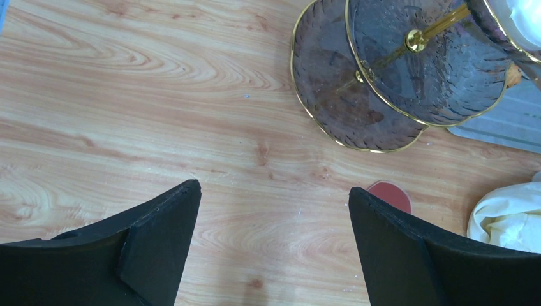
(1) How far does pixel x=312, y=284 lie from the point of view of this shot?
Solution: About 376 millimeters.
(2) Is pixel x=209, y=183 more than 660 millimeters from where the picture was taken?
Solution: No.
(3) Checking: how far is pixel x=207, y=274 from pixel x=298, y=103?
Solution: About 255 millimeters.
